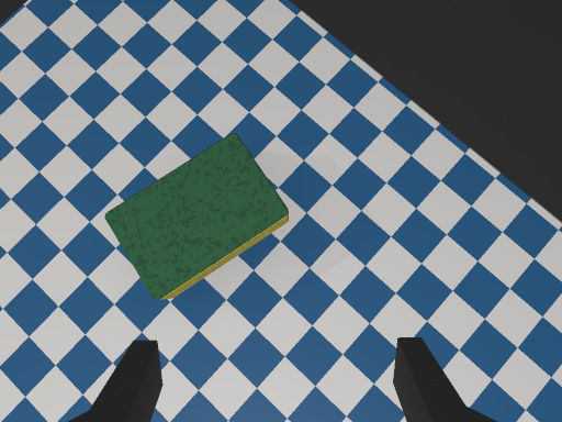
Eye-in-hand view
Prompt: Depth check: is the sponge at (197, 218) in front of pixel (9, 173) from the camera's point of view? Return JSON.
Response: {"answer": true}

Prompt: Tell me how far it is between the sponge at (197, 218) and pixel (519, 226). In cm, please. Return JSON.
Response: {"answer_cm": 24.3}

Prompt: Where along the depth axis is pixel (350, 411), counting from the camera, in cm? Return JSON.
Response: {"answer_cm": 31.0}

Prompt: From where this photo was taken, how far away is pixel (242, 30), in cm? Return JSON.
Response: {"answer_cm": 36.5}

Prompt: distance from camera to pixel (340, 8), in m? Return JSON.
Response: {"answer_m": 1.325}

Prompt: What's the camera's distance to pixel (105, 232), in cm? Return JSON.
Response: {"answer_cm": 33.7}

